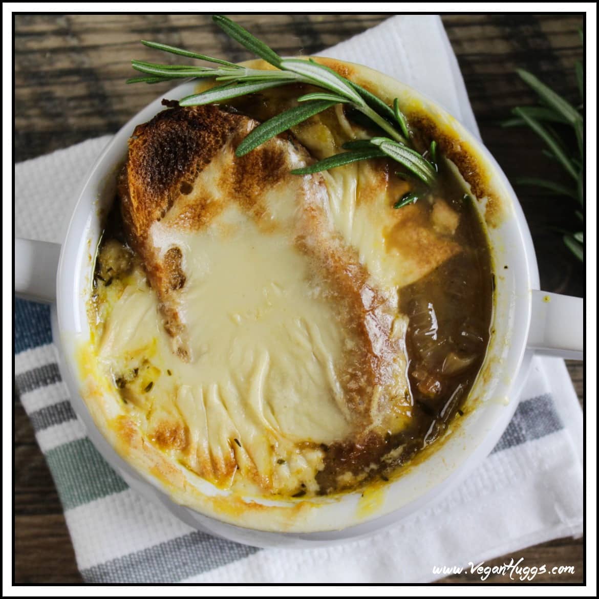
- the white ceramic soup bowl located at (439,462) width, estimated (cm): 12.1
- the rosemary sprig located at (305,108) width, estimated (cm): 2.8
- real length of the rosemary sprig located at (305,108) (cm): 7.9
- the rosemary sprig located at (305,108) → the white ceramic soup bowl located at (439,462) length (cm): 9.5
